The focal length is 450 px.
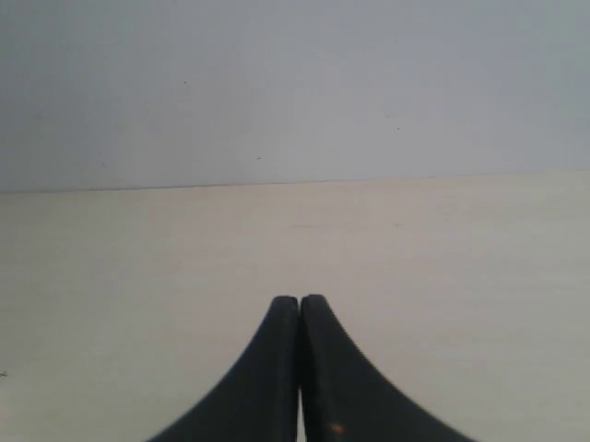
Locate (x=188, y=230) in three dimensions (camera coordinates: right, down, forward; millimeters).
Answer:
(-141, 36, 610)

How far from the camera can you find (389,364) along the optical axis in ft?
1.246

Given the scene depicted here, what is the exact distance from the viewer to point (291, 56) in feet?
2.101

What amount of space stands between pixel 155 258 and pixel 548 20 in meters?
0.581

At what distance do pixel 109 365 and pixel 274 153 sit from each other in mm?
401

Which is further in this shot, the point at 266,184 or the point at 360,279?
the point at 266,184

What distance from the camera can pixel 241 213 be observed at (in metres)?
0.644

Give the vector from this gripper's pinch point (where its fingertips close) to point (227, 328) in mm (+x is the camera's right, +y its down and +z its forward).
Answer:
(-64, 85, 312)

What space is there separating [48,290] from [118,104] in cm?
31.1

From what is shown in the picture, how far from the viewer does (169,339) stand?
425 mm

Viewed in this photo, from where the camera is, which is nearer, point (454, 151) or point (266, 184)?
point (454, 151)

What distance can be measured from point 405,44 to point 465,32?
0.077 m

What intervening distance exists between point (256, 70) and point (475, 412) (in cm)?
50.5

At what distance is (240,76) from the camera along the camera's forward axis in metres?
0.660

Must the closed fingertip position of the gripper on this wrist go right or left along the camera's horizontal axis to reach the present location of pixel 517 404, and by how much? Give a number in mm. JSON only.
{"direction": "right", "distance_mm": 162}

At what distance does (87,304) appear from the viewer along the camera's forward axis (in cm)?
48.1

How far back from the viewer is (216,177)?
739 millimetres

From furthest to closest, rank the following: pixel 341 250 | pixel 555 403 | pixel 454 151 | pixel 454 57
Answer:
pixel 454 151 > pixel 454 57 > pixel 341 250 > pixel 555 403

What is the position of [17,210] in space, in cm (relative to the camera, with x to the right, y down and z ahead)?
(-42.2, 1.0, 70.0)

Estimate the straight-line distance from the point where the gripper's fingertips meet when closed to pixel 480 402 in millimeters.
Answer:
281

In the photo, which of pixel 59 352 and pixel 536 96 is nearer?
pixel 59 352

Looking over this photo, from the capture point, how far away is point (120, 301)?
18.93 inches

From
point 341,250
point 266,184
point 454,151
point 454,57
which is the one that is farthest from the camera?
point 266,184

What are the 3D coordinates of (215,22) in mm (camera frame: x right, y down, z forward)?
(-108, -250, 630)

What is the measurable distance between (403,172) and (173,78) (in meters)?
0.373

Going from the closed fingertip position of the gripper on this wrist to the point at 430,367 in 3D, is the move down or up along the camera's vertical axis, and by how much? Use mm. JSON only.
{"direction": "down", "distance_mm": 100}

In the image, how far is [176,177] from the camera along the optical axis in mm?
745
